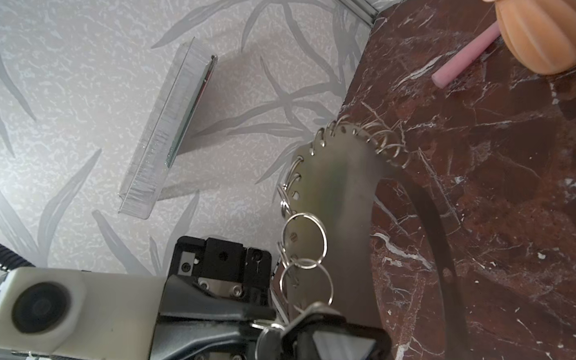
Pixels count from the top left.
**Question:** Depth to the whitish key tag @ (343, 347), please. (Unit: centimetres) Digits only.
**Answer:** 9.4

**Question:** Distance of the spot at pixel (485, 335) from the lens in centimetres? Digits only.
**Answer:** 28.6

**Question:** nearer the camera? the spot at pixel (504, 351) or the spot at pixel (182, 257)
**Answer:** spot at pixel (182, 257)

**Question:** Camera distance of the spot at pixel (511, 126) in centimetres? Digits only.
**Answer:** 33.7

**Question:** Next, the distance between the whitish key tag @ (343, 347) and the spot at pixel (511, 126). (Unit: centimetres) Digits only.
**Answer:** 36.7

